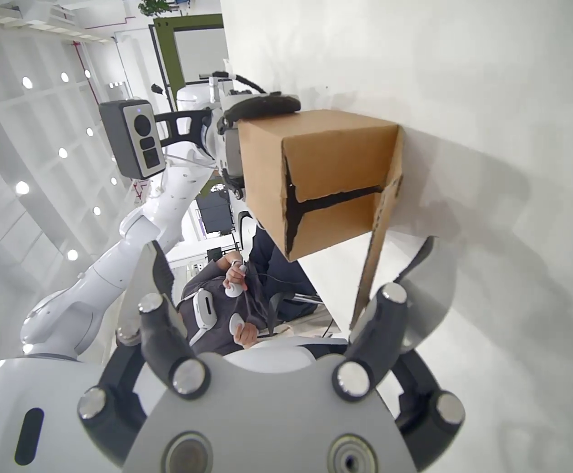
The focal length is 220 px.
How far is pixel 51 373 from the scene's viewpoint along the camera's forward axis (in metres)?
0.302

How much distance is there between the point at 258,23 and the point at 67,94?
24.673ft

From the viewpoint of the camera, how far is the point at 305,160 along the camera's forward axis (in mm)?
115

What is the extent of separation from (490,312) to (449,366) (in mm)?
63

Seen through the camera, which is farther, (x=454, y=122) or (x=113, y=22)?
(x=113, y=22)

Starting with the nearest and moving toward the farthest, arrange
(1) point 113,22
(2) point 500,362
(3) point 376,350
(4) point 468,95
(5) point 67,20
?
(3) point 376,350 < (4) point 468,95 < (2) point 500,362 < (5) point 67,20 < (1) point 113,22

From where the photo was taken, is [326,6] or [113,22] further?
[113,22]

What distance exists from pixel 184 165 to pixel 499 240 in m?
0.382

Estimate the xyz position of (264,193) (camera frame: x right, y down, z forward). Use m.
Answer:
(-0.016, -0.031, 0.148)

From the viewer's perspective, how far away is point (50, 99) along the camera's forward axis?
398.2 cm

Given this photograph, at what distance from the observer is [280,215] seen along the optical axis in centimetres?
13.2

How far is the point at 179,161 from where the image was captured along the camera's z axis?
1.096ft

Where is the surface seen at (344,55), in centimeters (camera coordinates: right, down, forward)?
(4.2, -13.4, 14.8)

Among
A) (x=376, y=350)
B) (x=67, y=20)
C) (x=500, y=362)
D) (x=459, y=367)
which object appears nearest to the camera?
(x=376, y=350)

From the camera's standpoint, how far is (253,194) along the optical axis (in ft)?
0.574

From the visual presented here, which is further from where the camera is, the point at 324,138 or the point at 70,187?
the point at 70,187

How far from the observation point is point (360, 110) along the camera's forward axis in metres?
0.152

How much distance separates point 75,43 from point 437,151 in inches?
349.44

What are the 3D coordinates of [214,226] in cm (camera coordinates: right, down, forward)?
(-191.8, -29.4, 560.0)

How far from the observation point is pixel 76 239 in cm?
424.2

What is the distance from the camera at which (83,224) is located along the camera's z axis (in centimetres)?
449.4

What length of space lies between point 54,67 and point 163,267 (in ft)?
25.576

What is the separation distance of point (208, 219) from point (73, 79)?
16.494ft
